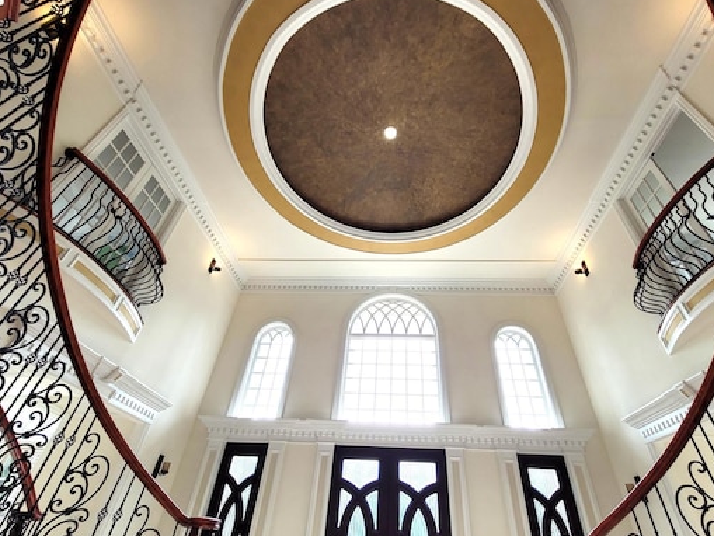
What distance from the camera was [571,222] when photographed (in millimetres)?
5171

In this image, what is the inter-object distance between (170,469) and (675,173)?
21.3 feet

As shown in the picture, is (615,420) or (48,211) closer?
(48,211)

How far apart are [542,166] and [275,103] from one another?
325cm

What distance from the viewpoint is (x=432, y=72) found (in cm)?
405

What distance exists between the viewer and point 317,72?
162 inches

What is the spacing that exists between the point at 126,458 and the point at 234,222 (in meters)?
3.64

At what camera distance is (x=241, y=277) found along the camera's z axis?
6.63m

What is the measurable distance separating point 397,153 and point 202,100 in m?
2.32

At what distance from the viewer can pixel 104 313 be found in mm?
3675

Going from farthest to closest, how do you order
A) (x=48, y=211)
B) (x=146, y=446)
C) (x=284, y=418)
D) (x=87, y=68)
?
(x=284, y=418) → (x=146, y=446) → (x=87, y=68) → (x=48, y=211)

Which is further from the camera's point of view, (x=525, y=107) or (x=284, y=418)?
(x=284, y=418)

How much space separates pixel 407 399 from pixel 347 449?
1.06 metres

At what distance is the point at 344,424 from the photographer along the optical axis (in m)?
4.95

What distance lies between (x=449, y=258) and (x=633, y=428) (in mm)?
3114

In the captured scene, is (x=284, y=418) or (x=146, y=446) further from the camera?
(x=284, y=418)

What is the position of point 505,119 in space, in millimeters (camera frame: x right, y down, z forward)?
(1743, -1736, 4305)

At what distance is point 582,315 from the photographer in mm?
5193

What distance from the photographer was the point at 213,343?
19.0 ft

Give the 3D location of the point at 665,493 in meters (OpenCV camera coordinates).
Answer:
(2.75, 1.99, 3.31)

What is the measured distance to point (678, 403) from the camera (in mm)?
3334

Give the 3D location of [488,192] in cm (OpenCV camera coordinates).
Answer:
(178, -102, 500)

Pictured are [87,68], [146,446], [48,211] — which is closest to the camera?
[48,211]
